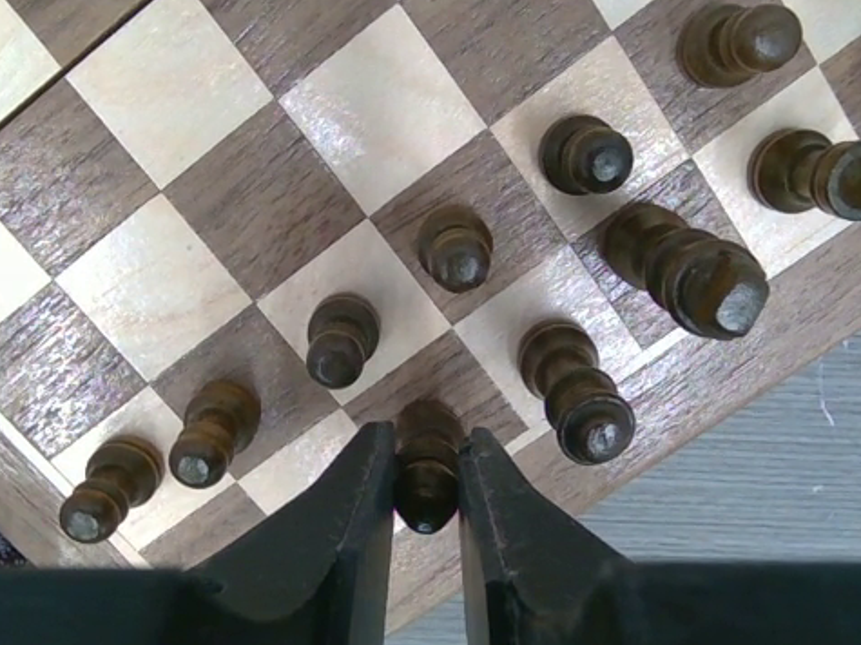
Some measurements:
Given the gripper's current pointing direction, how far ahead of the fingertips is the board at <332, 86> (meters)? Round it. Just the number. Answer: 0.06
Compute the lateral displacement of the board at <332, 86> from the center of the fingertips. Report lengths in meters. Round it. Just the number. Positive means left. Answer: 0.02
